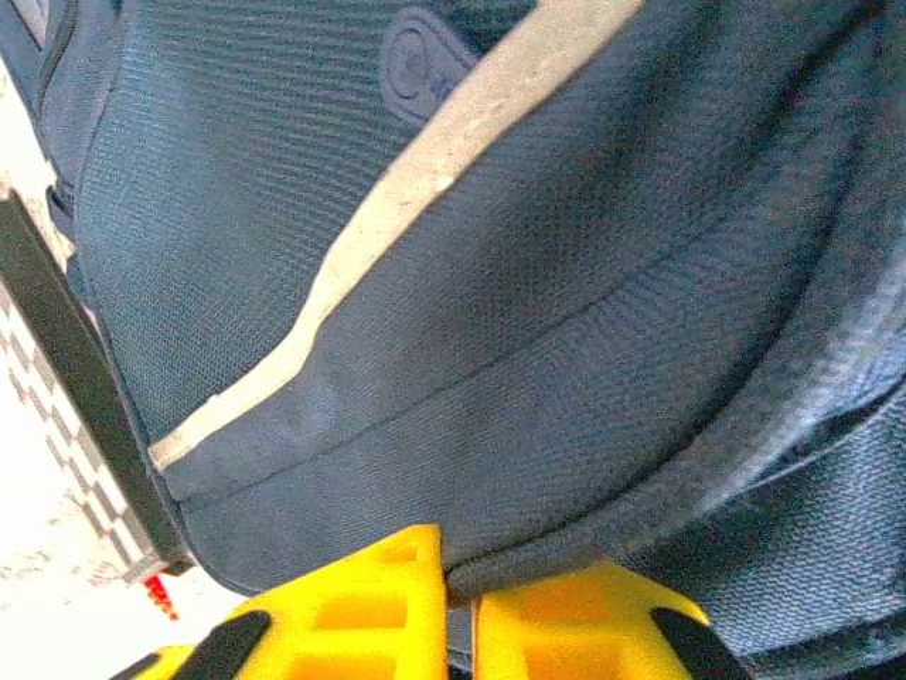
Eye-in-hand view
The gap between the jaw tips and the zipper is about 21cm.
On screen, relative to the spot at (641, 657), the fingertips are higher.
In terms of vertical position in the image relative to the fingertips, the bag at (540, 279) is further up.
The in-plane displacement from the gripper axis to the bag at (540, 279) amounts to 1cm right and 4cm up.
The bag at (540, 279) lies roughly 5cm from the fingertips.
